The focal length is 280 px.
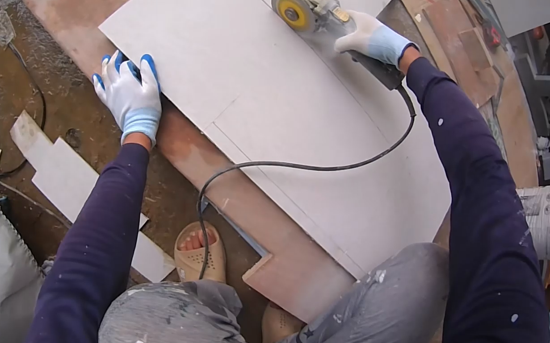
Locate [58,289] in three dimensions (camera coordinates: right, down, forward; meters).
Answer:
(-0.186, 0.114, 0.171)

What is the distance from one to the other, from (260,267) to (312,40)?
46.9 cm

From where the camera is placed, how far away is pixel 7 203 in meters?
0.454

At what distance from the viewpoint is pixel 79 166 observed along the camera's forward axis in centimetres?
48.9

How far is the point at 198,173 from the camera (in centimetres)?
48.4

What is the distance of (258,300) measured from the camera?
0.663 meters

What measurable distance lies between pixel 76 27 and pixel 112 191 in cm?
37.6

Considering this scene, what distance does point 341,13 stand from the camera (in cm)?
43.6

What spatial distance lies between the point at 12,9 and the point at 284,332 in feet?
3.691

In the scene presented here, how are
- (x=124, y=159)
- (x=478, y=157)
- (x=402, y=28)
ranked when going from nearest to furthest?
(x=478, y=157), (x=124, y=159), (x=402, y=28)

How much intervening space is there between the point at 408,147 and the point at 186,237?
561 mm

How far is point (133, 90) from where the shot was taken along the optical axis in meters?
0.379

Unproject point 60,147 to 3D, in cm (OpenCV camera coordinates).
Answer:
(-47.8, -4.3, 47.7)

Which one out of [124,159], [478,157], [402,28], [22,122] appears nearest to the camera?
[478,157]

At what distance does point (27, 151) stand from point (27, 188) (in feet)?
0.311

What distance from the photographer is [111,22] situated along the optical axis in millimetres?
379

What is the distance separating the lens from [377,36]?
0.401 meters

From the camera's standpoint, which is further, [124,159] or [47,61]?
[47,61]

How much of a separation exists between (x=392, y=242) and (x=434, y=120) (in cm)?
36.6

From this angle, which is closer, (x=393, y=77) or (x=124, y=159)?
(x=124, y=159)

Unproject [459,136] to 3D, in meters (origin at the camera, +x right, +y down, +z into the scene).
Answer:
(0.245, -0.039, 0.299)

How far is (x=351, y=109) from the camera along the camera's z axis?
1.815 ft

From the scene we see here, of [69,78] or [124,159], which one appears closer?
[124,159]
